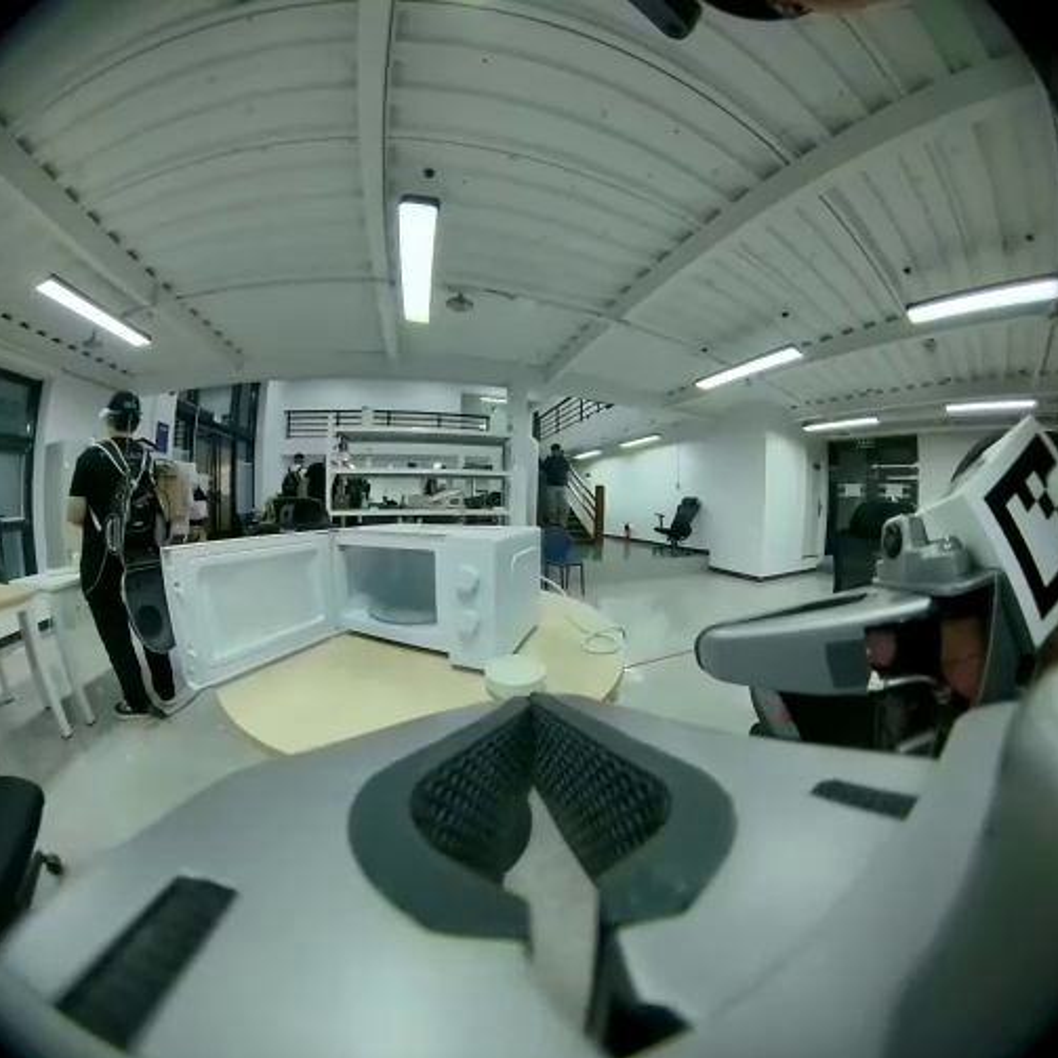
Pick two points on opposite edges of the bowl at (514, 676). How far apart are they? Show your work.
True size ≈ 10.3 cm
Edge pixels: (484, 682), (546, 670)
Size in the image = √((546 - 484)² + (682 - 670)²) = 63 px
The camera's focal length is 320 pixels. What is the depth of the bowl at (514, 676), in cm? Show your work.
Depth = focal length · true size / size in the image = 320 · 10.3 / 63 = 52.3 cm
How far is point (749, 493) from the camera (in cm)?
453.5
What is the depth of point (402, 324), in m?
2.76
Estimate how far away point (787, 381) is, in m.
3.41
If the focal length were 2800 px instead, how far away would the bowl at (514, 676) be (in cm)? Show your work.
Depth = focal length · true size / size in the image = 2800 · 10.3 / 63 = 457.8 cm
